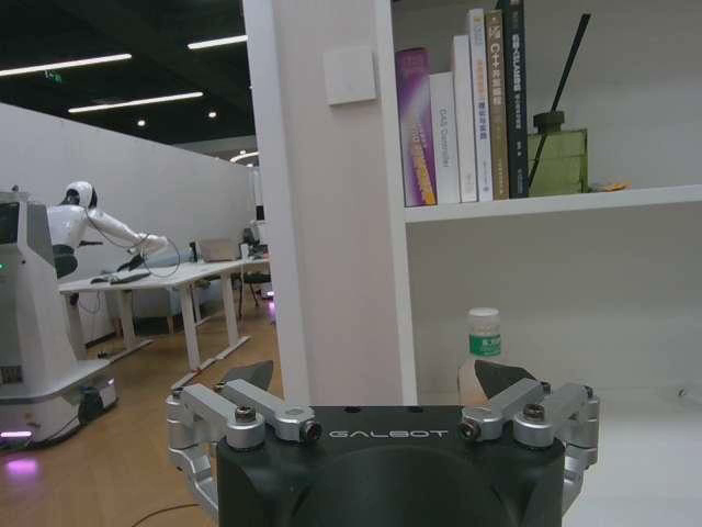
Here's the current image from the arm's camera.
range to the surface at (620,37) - 68.0 cm.
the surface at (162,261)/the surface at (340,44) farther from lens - The surface at (162,261).
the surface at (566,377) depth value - 75.9 cm.
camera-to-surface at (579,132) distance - 59.1 cm.
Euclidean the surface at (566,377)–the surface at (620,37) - 56.7 cm.
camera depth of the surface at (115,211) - 443.6 cm.
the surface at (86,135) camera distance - 418.8 cm.
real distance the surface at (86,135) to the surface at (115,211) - 77.0 cm.
